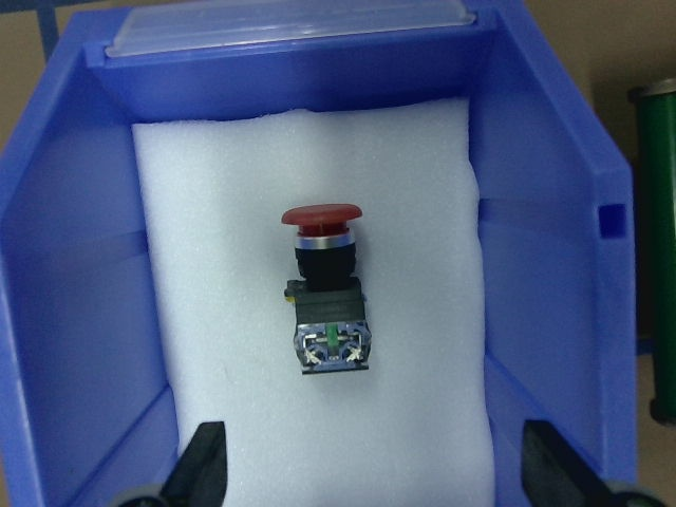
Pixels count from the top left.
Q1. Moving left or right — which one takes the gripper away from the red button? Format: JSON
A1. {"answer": "right"}

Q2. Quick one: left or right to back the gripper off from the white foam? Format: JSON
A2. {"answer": "left"}

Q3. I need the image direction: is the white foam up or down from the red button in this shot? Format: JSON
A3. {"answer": "down"}

